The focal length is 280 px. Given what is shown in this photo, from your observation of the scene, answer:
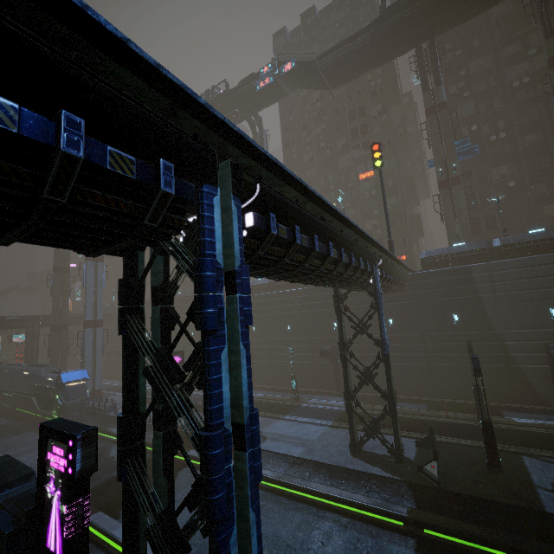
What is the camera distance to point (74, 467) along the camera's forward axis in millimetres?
6703

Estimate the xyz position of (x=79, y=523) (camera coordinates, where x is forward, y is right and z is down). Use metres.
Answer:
(6.85, -4.89, 6.09)

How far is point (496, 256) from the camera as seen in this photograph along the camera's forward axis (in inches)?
970

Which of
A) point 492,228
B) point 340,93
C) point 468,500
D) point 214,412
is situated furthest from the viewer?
point 340,93

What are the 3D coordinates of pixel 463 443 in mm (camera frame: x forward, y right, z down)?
(17062, 11491, 10264)

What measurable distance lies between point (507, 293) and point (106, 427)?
37964 mm

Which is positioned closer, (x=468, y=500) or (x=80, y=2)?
(x=80, y=2)

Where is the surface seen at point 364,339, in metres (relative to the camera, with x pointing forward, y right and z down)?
(29.64, 9.40, 6.72)

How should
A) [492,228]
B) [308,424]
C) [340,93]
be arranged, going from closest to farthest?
[308,424]
[492,228]
[340,93]

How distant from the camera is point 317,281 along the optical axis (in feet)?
44.3

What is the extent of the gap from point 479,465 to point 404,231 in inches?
1188

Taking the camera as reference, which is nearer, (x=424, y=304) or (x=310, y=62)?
(x=424, y=304)

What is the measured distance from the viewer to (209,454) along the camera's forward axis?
179 inches

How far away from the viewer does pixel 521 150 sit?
32.3 m

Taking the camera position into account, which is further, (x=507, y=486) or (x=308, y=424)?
(x=308, y=424)

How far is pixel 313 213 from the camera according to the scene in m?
9.91

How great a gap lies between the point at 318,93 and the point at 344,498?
53.6 metres

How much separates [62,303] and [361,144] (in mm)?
52187

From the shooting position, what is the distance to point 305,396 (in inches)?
1176

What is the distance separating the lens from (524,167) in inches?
1262

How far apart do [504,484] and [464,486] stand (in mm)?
1809

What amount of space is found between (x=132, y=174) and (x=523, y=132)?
4515cm

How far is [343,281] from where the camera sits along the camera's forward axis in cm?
1418
